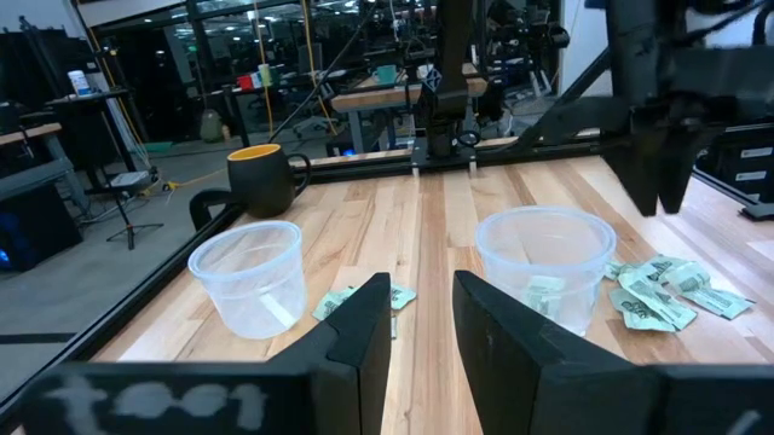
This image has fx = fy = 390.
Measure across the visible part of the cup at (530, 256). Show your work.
Real size: about 9.3 cm
Edges: (476, 238), (600, 280)
Apparent size = sqrt((600 - 476)^2 + (280 - 238)^2) = 131 px
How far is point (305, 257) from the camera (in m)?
0.516
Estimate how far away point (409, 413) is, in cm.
28.1
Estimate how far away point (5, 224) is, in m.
2.699
